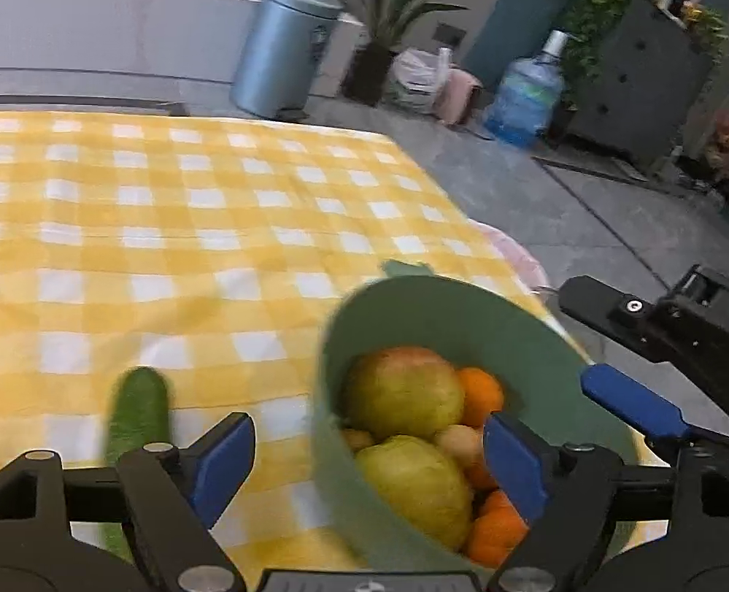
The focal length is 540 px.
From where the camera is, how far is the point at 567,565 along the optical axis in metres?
0.063

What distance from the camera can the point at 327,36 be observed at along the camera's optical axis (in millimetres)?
1482

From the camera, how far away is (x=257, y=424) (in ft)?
0.972

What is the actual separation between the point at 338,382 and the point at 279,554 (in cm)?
10.4

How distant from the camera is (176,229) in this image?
15.59 inches

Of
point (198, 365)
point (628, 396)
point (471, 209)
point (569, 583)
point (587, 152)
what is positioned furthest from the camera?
point (587, 152)

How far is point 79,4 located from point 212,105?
1.742 ft

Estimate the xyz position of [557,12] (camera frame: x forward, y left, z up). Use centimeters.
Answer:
(230.9, -94.9, 139.2)

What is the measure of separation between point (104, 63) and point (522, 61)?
68.67 inches

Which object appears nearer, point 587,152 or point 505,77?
point 505,77

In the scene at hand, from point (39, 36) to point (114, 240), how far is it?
1.360 meters

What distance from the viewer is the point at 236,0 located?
1.454 meters

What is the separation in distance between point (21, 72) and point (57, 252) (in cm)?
139.9

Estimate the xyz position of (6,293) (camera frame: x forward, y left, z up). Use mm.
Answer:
(286, 222, 1)

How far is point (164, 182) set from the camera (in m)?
0.436

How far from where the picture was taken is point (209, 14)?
57.18 inches

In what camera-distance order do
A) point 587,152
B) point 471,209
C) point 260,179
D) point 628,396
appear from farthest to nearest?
point 587,152 → point 471,209 → point 260,179 → point 628,396

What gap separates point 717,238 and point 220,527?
368.3cm

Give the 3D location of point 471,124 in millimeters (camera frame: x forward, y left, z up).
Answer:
(2345, -478, 771)

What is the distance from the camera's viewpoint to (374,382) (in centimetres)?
29.8

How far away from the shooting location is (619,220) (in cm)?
224.4

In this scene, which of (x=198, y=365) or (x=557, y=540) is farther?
(x=198, y=365)

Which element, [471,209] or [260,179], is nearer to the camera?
[260,179]
